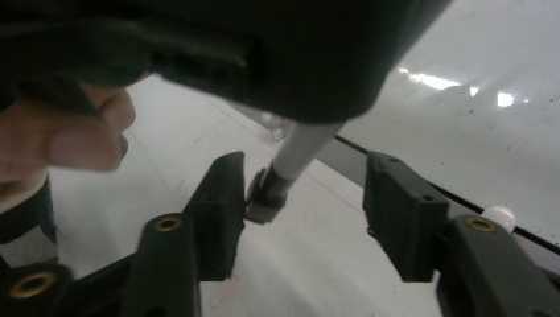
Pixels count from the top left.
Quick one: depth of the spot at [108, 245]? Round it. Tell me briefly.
I'd estimate 24 cm.
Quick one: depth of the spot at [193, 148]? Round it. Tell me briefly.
I'd estimate 29 cm.
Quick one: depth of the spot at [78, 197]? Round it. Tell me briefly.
I'd estimate 30 cm.
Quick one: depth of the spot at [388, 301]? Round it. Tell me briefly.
I'd estimate 15 cm.
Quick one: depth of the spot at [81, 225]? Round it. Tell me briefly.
I'd estimate 27 cm.
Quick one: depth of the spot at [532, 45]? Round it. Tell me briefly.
I'd estimate 13 cm.
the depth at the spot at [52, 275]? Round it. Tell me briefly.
It's about 7 cm away.
